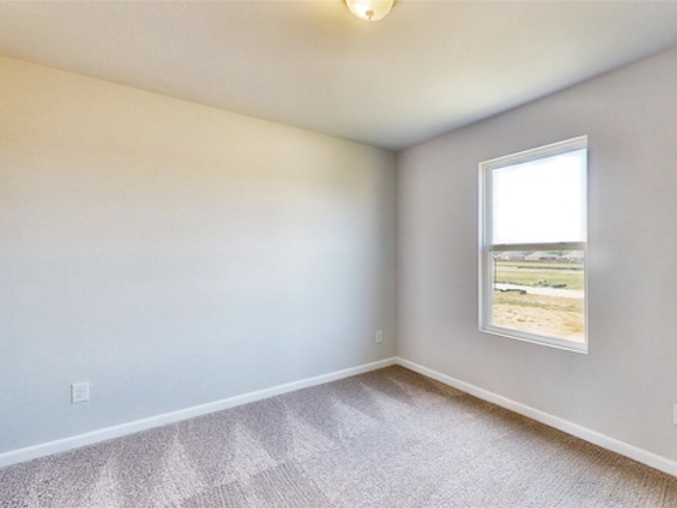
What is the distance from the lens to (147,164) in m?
2.70

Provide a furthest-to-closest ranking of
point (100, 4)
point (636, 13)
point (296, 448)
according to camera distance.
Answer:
point (296, 448)
point (100, 4)
point (636, 13)

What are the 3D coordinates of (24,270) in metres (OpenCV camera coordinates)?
(-1.82, 0.10, 2.38)

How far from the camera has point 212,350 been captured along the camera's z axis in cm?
292

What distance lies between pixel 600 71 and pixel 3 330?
3.86 meters

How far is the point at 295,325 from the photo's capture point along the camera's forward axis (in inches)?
129

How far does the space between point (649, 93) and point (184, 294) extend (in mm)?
3289

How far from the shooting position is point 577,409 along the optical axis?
7.23 ft

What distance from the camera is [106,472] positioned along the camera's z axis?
2.20m

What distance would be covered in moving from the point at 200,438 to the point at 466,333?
7.10ft

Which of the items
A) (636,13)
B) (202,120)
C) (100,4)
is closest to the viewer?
(636,13)

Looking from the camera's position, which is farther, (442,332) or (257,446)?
(442,332)

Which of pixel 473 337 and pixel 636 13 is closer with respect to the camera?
pixel 636 13

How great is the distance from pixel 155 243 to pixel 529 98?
2.85 metres

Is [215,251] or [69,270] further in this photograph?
[215,251]

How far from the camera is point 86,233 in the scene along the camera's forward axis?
2526 millimetres

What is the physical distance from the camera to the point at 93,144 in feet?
8.33

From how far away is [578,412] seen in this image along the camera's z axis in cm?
219

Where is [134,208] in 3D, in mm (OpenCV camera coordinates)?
(-1365, -314, 2659)

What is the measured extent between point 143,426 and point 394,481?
1.79m

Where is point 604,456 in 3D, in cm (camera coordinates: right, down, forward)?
(159, 121, 195)

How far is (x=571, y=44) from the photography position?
5.84 feet

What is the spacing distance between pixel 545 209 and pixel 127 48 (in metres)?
2.82
